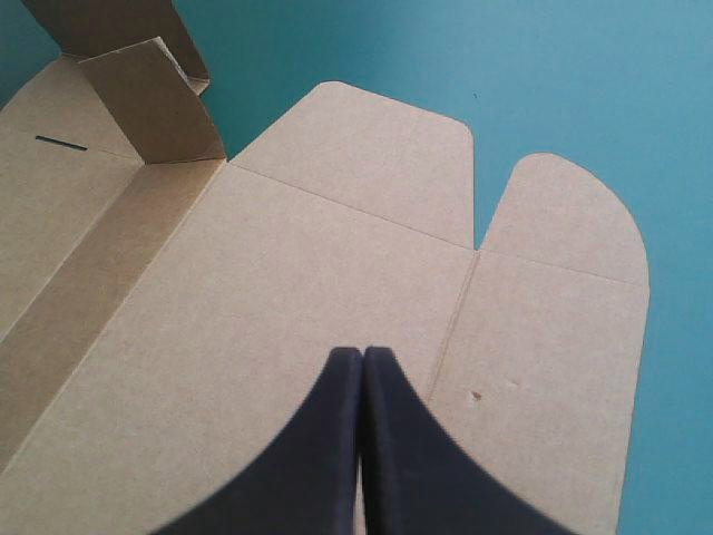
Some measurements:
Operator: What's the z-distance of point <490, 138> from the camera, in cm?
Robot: From where the picture was taken, point <490, 138> is about 40.7 centimetres away.
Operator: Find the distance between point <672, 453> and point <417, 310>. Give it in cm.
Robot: distance from point <672, 453> to point <417, 310> is roughly 14.7 centimetres
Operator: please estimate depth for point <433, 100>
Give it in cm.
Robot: Relative to the camera, point <433, 100> sits at a depth of 43.8 centimetres.
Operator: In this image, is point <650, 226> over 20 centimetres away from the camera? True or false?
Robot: true
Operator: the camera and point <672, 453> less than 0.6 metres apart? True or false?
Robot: true
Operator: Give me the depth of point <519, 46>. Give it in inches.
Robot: The depth of point <519, 46> is 18.1 inches.
